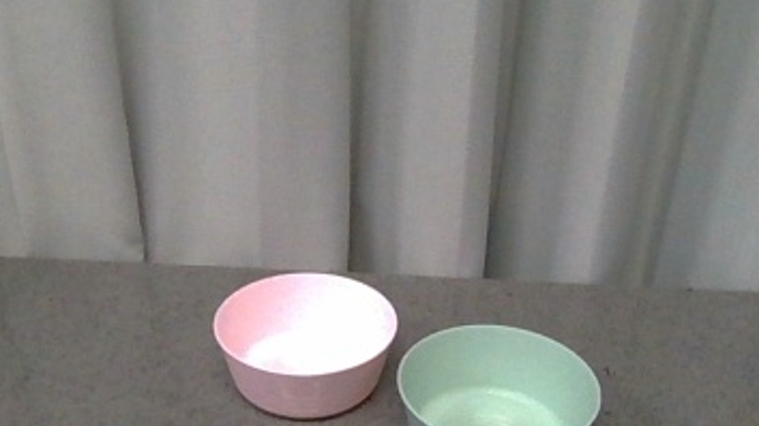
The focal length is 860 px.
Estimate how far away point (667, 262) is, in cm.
73.8
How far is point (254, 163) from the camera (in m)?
0.66
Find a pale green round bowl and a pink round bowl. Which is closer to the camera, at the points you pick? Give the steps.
Pale green round bowl: at (502, 401), depth ≈ 55.2 cm
Pink round bowl: at (303, 339), depth ≈ 61.1 cm
Depths: 55.2 < 61.1
Closer to the camera: pale green round bowl
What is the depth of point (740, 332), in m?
0.64
